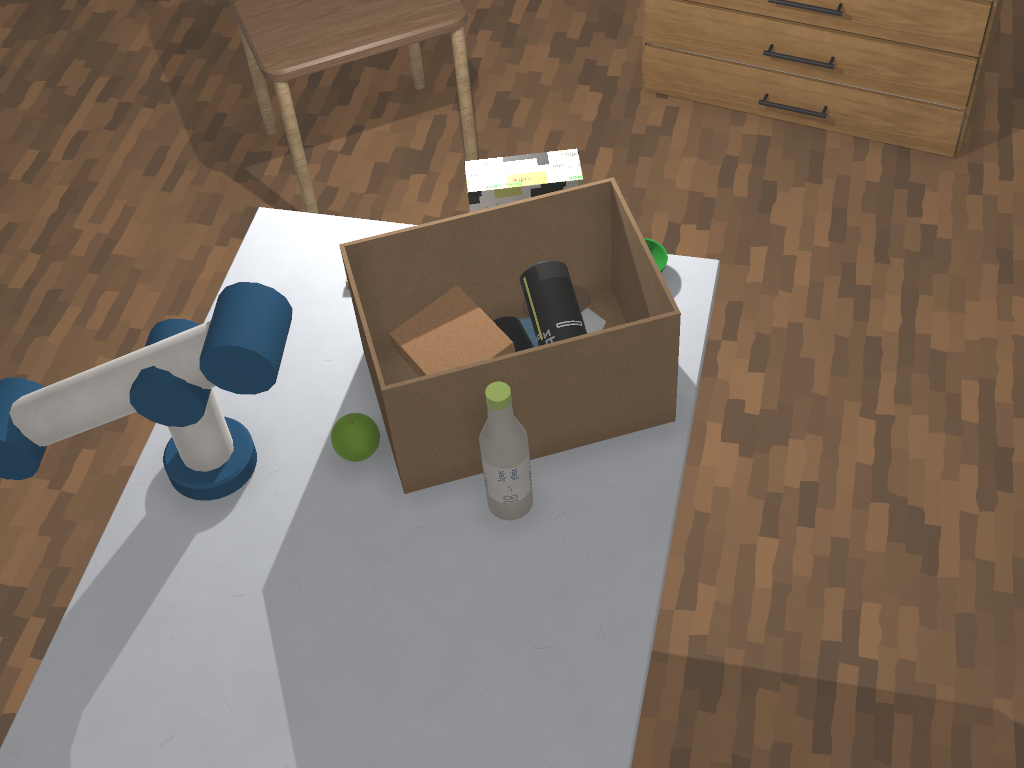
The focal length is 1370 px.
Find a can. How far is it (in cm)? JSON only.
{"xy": [551, 302], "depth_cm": 178.1}
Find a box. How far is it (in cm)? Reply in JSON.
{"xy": [449, 335], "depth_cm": 178.9}
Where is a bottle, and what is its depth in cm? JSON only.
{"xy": [505, 457], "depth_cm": 167.0}
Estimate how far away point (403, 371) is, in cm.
194.3
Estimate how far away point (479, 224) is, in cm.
183.9
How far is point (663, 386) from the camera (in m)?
1.794
